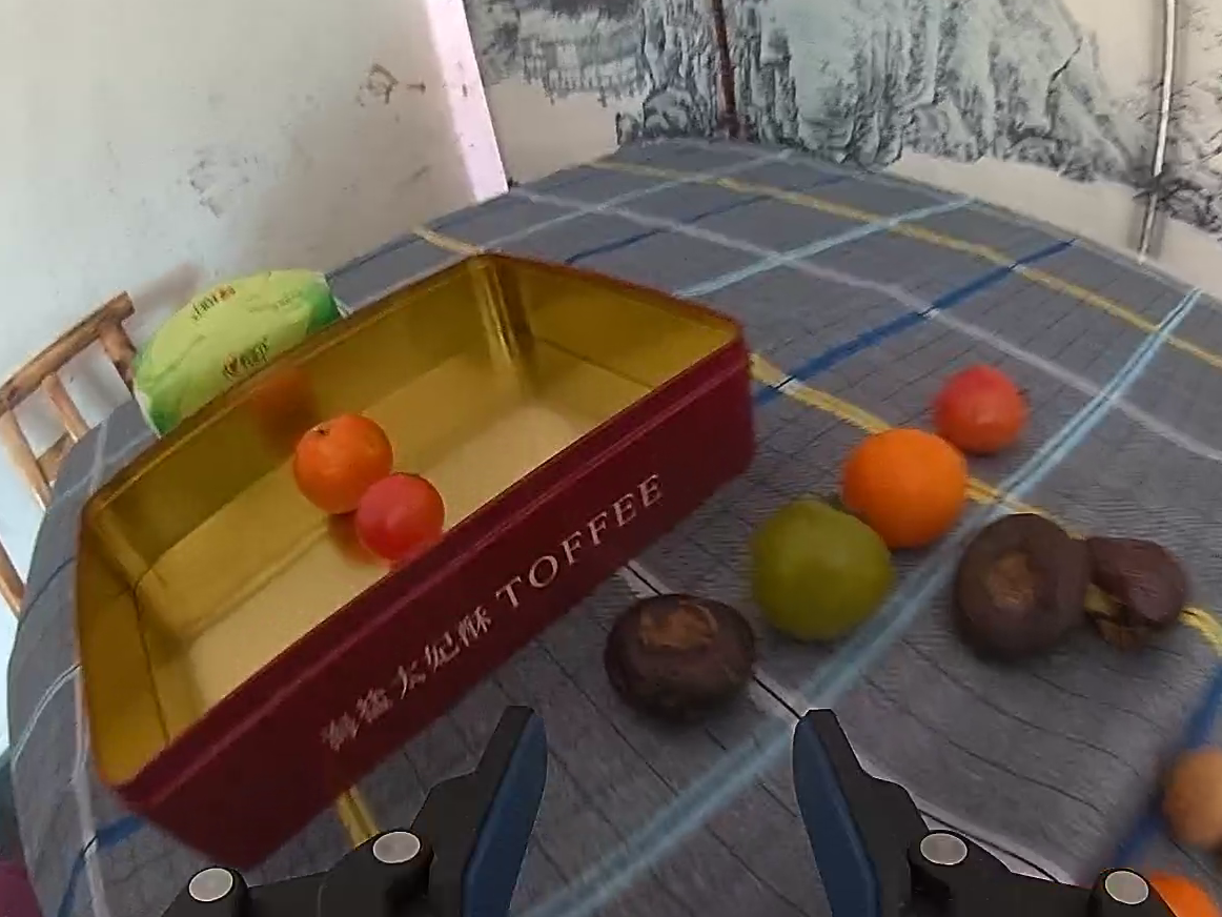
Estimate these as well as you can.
Operator: Where, left or right, would the green fruit at pixel (819, 569) be in a top-bottom flipped copy of the picture?
Robot: right
Operator: In the camera's image, would moving the green fruit at pixel (819, 569) straight to the left head it toward the orange tangerine at pixel (341, 463)?
Robot: yes
Operator: A point further along the ray from the dark brown mushroom at pixel (678, 656) past the red tomato at pixel (399, 514) lies on which side of the red tomato at pixel (399, 514), right or left?
Robot: left
Operator: Suppose the image is a map with north at the bottom. Is the orange tangerine at pixel (341, 463) north of the dark brown mushroom at pixel (678, 656)?
Robot: no
